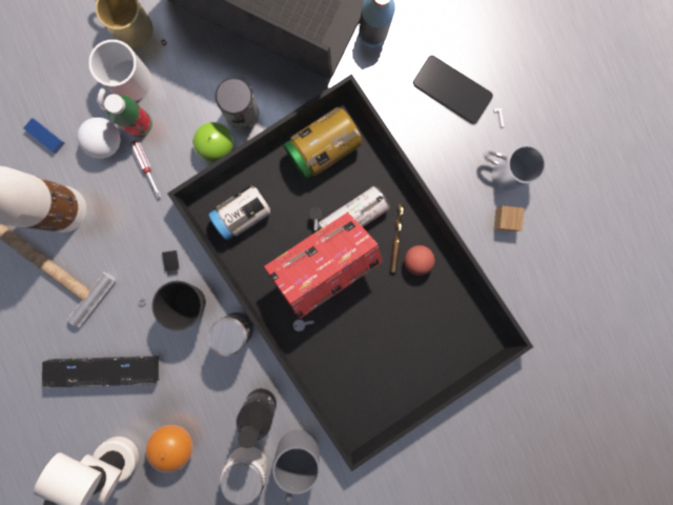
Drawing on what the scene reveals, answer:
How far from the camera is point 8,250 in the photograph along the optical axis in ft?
3.758

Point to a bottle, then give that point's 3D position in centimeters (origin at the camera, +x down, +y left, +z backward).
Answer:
(128, 115), at (-23.8, 36.0, -104.6)

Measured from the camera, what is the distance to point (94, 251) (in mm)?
1151

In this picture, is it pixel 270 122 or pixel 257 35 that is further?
pixel 270 122

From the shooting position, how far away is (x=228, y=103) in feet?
3.427

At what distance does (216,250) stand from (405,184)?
386mm

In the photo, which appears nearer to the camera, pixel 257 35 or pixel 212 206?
pixel 257 35

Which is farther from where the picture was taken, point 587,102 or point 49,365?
point 587,102

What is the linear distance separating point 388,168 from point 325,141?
15.3cm

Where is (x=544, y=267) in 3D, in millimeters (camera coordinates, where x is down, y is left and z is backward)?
(30, -406, -1182)

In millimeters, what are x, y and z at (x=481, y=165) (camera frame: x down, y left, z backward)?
(-170, -283, -1182)

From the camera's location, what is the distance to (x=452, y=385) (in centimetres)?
115.5

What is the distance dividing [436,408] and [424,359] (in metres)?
0.107

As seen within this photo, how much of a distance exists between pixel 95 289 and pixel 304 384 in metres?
0.429

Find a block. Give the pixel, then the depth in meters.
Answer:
(509, 219), 1.138 meters

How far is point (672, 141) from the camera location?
1196 millimetres

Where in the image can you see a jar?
(240, 213)

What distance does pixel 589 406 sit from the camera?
117.9 cm

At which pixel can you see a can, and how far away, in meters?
(237, 103), 1.045 meters

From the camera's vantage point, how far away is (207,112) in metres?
1.165

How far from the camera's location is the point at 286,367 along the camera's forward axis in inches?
42.71
